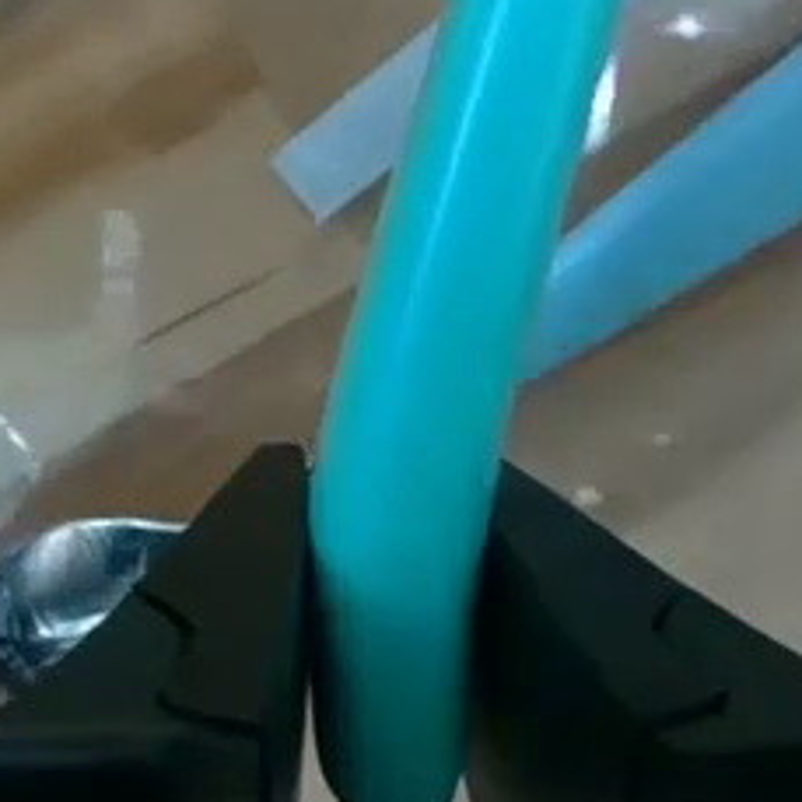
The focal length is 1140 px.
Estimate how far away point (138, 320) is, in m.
0.130
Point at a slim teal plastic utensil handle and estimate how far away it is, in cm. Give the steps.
Position in the image: (474, 211)
Opposite edges: (385, 202), (556, 240)
Apparent size = √((556 - 385)² + (240 - 202)²) = 175 px
Physical size ≈ 1.2 cm
Depth = focal length × physical size / apparent size = 1140 × 1.2 / 175 = 7.8 cm
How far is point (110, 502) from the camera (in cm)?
13.7
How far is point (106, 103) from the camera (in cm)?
12.1
